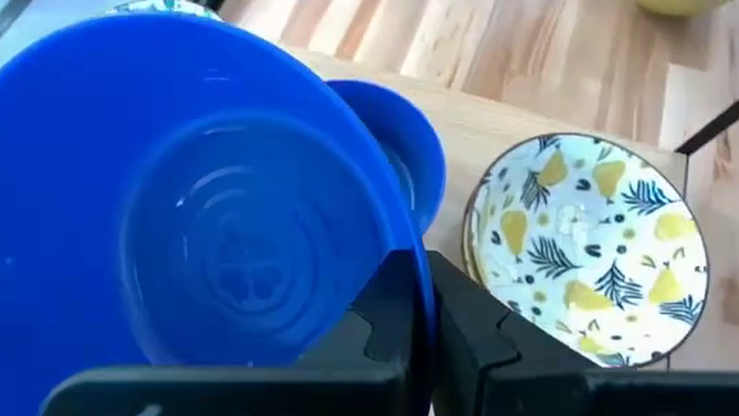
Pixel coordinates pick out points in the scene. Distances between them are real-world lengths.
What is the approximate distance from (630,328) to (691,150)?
0.159 m

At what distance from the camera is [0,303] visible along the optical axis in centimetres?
12.4

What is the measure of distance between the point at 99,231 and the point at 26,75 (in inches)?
1.87

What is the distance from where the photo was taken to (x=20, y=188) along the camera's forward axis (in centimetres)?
12.2

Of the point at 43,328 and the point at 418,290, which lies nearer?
the point at 418,290

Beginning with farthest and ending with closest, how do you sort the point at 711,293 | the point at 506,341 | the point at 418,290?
the point at 711,293, the point at 418,290, the point at 506,341

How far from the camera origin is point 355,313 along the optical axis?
0.073 meters

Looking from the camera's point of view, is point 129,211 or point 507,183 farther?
point 507,183

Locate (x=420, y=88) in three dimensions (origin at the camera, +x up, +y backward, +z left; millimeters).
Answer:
(94, -359, -40)

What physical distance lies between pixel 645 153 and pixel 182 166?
31.9 cm

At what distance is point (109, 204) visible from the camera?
5.31 inches

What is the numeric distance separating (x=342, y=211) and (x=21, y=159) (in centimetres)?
8.4

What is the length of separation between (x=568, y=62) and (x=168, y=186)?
14.42 inches

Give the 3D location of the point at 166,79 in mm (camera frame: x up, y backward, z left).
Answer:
(32, -115, 51)

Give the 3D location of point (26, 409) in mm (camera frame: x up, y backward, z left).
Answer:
(-53, -122, 90)

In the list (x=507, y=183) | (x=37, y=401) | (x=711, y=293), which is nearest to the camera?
(x=37, y=401)

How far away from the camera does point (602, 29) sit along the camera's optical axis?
1.327 ft

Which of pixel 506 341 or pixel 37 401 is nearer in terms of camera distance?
pixel 506 341

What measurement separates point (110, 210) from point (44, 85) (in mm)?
40

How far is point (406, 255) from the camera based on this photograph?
0.327 feet

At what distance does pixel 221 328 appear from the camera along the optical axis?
0.142 m

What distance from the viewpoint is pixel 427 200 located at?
27.3cm

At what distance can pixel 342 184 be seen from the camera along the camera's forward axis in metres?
0.125
